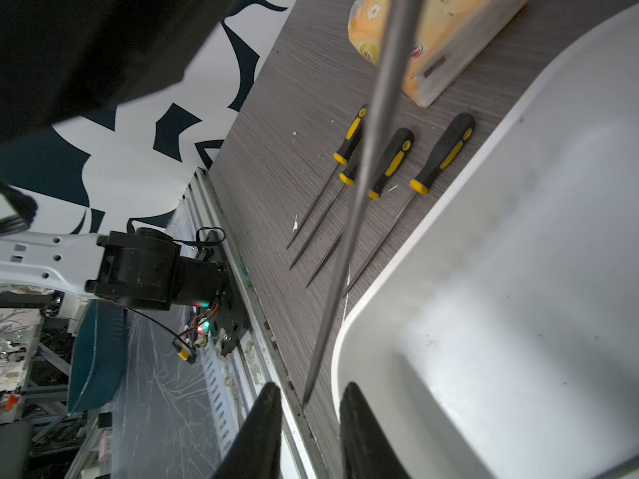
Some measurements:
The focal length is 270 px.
Depth ordering question: the spot at (145, 139) in front of the spot at (568, 184) relative to the camera? Reply YES or NO.
NO
Give the depth of the spot at (92, 220) relative to the camera.
22.1 in from the camera.
Identify whichever of the spot at (487, 235) and the spot at (280, 416) lies farther from the camera.
The spot at (487, 235) is deeper.
Is the distance from the camera to the spot at (436, 132) greater than the distance to the spot at (220, 369)? Reply YES or NO.
NO
